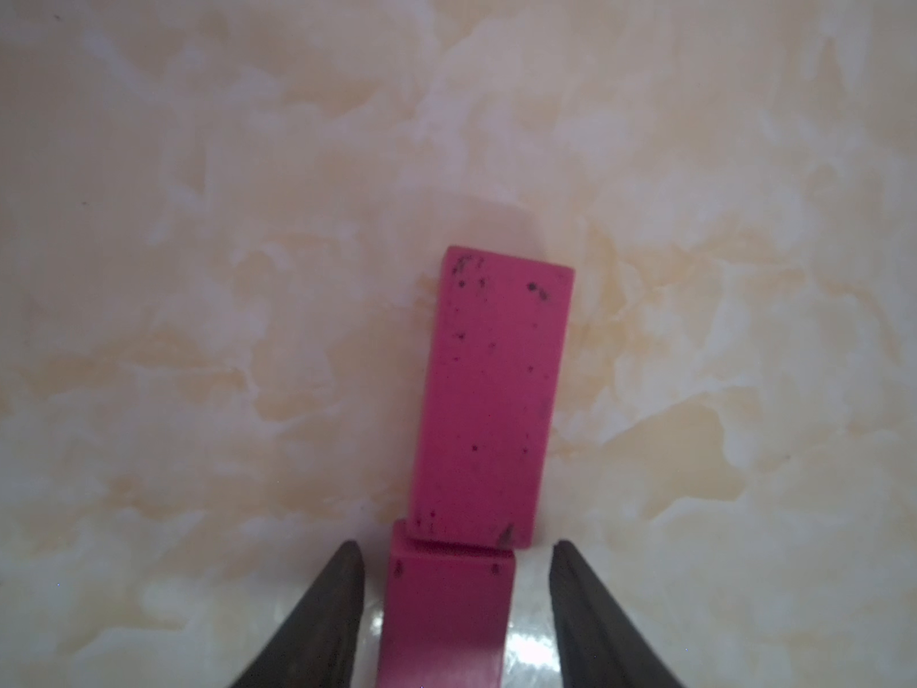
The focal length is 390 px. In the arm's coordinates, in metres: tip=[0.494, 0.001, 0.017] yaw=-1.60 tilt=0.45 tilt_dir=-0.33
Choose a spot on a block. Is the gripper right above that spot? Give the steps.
Block: at (502, 309)
Going straight down, the gripper lands at: (459, 559)
Gap right in the image ≈ 0.007 m
Gap up in the image ≈ 0.057 m
Image right, in the arm's axes = (cos(yaw), sin(yaw)) = (cos(-1.60), sin(-1.60)) = (-0.029, -1.000)
Image up, in the arm's axes = (-sin(yaw), cos(yaw)) = (1.000, -0.029)
Move = gap right × image right + gap up × image up = 0.007 × (-0.029, -1.000) + 0.057 × (1.000, -0.029) = (0.057, -0.009) m
Target = tip + move = (0.494, 0.001) + (0.057, -0.009) = (0.551, -0.008) m
Length of the move = √(0.057² + (-0.009)²) = 0.058 m
Lined up (within 0.02 m)? 0.058 ≥ 0.02, so no
